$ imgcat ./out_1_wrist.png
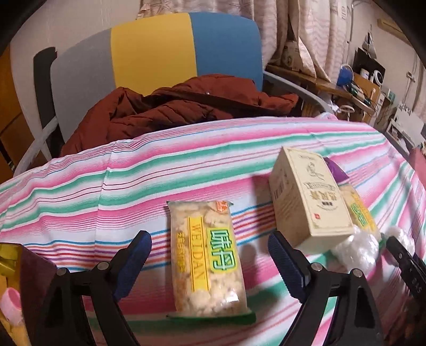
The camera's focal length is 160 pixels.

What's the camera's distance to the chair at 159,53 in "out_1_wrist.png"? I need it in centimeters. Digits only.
51.5
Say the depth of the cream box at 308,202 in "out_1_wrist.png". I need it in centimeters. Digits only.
10.4
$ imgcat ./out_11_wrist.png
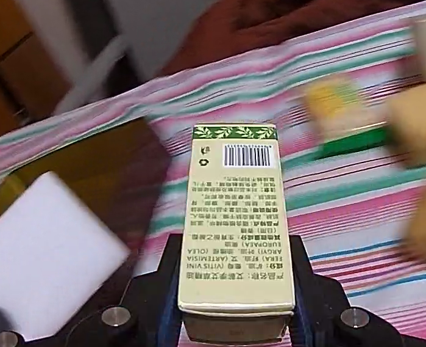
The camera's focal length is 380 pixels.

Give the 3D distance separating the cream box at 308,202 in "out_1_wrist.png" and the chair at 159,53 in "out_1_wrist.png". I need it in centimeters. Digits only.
77.2
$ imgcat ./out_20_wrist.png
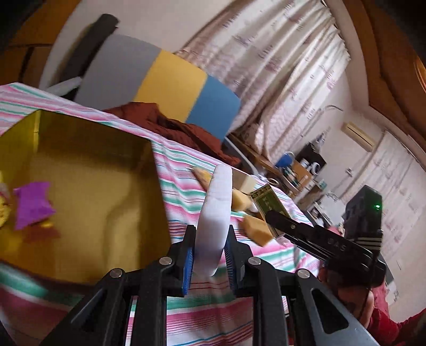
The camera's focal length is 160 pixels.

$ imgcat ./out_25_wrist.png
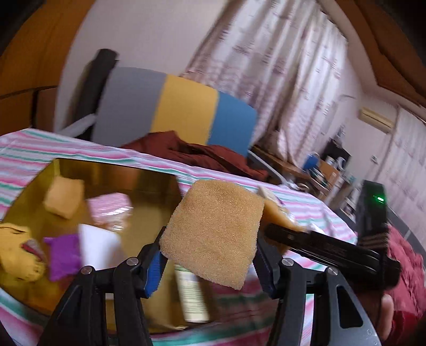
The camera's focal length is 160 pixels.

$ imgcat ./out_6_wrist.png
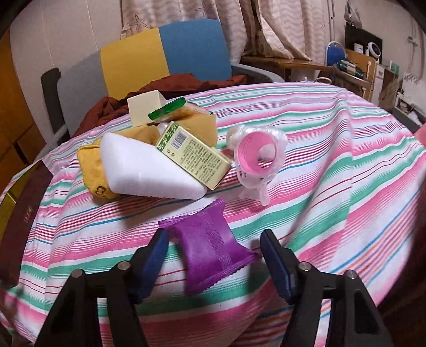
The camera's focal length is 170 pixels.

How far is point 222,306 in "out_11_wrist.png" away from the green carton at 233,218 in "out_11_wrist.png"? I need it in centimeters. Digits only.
2.7
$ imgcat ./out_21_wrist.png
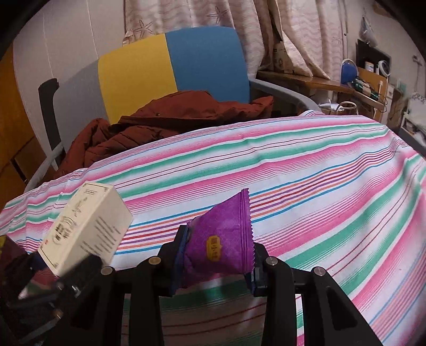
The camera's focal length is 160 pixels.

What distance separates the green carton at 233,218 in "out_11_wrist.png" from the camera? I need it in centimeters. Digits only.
10.8
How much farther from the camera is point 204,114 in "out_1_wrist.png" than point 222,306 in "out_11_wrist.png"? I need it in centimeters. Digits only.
26.0
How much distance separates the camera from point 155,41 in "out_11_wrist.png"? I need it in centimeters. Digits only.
107.7
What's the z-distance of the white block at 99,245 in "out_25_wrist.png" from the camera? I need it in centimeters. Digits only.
14.4
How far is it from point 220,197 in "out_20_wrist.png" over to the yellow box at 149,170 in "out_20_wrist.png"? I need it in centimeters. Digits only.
19.6
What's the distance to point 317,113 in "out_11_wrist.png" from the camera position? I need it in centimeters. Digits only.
29.8
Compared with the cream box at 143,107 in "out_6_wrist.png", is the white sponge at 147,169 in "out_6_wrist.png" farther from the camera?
no
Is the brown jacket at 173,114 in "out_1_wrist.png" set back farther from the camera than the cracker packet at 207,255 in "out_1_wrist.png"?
yes
